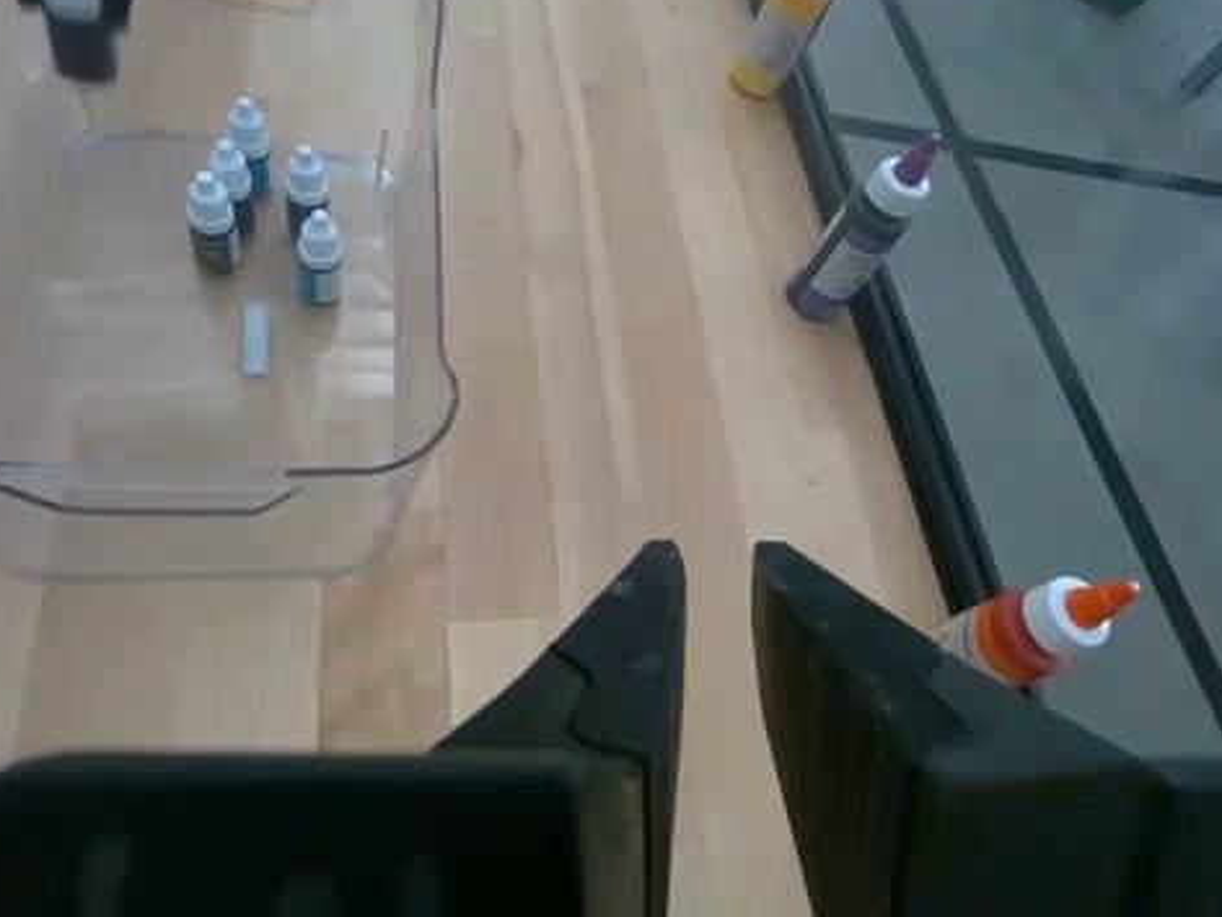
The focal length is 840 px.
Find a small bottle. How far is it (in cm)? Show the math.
Pixel: (216, 242)
Endpoints: (205, 171), (220, 276)
Apparent size = √((220 − 205)² + (276 − 171)²) = 106 px
Actual size ≈ 4.7 cm
Depth = focal length × actual size ÷ apparent size = 840 × 4.7 ÷ 106 = 37.2 cm
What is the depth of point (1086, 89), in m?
2.54
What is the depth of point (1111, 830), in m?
0.04
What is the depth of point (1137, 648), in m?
1.56
